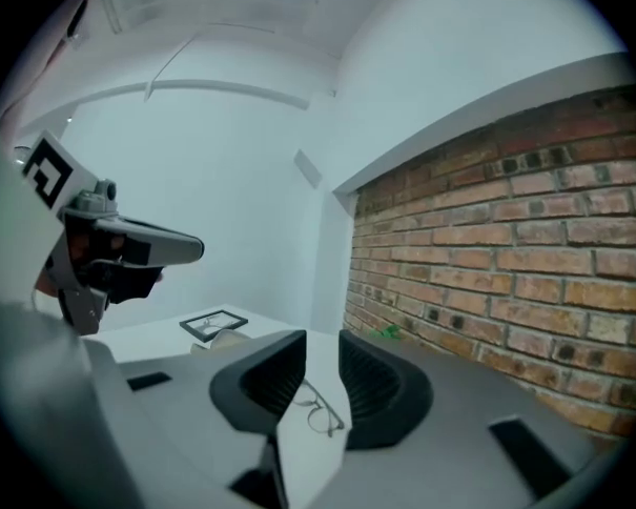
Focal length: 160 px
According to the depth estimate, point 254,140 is 33 inches from the camera.
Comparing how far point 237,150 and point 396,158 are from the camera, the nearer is point 396,158.
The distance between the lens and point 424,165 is 18 inches.
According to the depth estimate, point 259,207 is 34 inches from the camera.
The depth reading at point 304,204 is 37 inches.
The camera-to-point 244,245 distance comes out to 33 inches.
